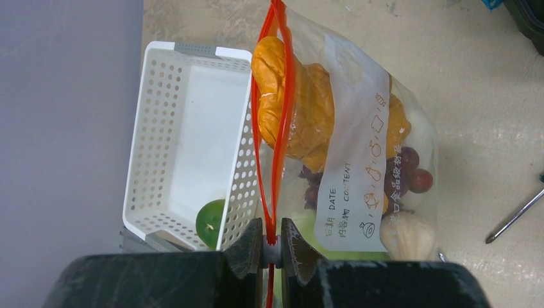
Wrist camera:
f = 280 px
Would a move to the left bring the gripper in line with the white basket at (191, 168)? Answer in JSON.
Answer:
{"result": true}
Would a move to the left bring the gripper in line with the green fruit at (210, 214)? Answer in JSON.
Answer:
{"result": true}
Would a move to the left bring the gripper in line with the green-handled screwdriver? Answer in JSON.
Answer:
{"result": false}
What forward advance puts the fingertips level with the white basket, in cm? Answer in JSON.
Answer:
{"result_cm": 26.7}
